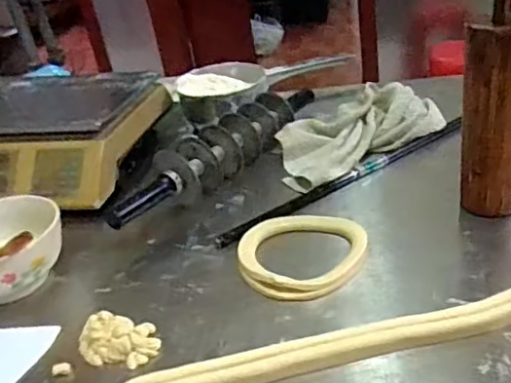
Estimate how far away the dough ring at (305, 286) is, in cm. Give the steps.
Edge pixels: (236, 251), (366, 251)
Real span ~ 15.6 cm
Span in pixels = 366 - 236 = 130 px
Focal length ~ 570 px
Distance = focal length * real span / span in pixels = 570 * 15.6 / 130 = 68.4 cm
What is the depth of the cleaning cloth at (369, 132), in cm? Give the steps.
Edge pixels: (281, 180), (438, 107)
Real span ~ 27.1 cm
Span in pixels = sqrt((438 - 281)**2 + (180 - 107)**2) = 173 px
Distance = focal length * real span / span in pixels = 570 * 27.1 / 173 = 89.3 cm
